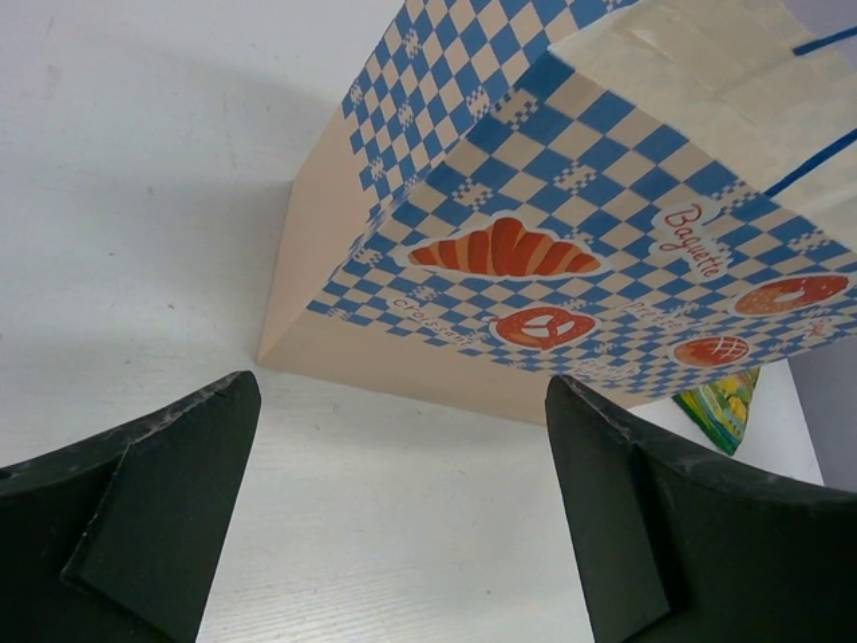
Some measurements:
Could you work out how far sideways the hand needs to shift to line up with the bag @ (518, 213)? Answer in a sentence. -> In the left-right direction, the bag @ (518, 213) is displaced from the claw by 4.0 centimeters right.
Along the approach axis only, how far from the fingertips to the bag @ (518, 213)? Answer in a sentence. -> The fingertips would draw level with the bag @ (518, 213) after a forward move of 6.6 centimeters.
